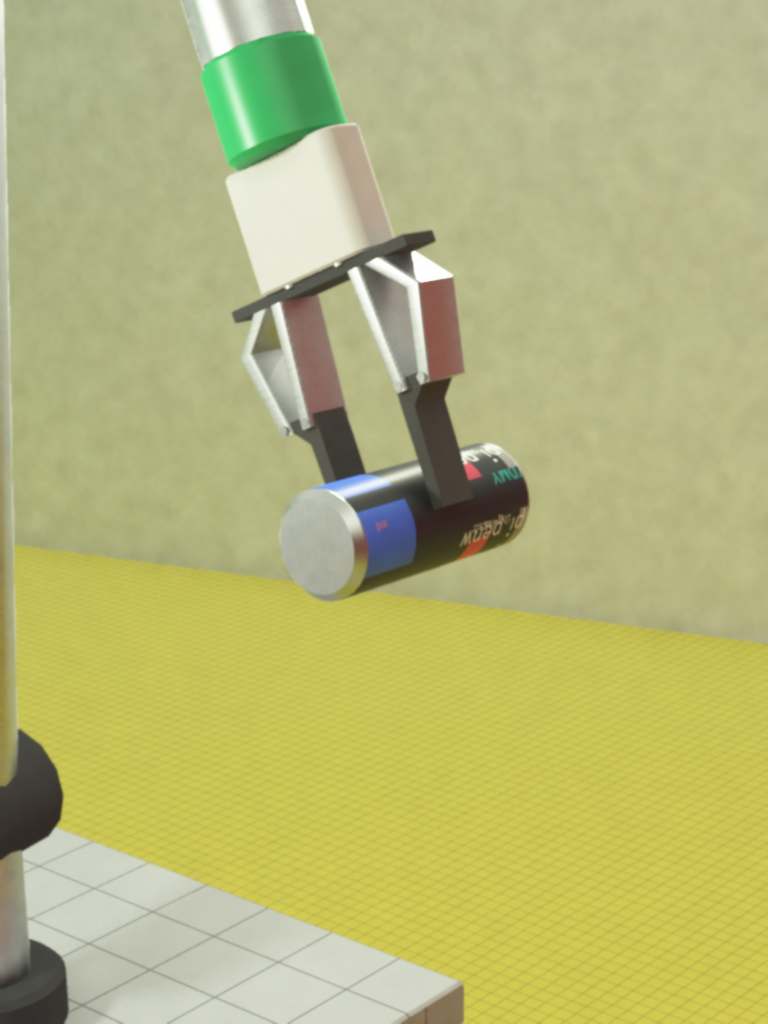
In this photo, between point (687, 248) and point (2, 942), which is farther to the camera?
point (687, 248)

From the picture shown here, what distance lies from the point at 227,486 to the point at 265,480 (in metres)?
0.103

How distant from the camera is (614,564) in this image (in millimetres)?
4570

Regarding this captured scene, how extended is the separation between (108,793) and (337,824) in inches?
17.00

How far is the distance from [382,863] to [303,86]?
260.1cm

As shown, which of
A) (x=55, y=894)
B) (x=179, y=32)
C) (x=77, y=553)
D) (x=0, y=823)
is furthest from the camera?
(x=77, y=553)

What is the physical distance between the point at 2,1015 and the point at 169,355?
374.6 centimetres

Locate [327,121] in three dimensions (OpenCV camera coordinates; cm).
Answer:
(-2.7, -18.5, 102.6)

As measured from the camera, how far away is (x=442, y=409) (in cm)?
102.7

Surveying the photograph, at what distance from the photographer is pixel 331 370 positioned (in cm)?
107.0

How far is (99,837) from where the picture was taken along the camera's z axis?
3.627 m

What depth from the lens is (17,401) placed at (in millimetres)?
5145

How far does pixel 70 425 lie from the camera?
5.096 m

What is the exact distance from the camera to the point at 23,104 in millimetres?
4919

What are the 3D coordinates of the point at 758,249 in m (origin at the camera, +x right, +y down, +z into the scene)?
(0.734, -0.515, 4.254)

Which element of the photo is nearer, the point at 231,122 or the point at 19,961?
the point at 231,122

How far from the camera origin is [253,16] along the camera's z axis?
3.348 feet
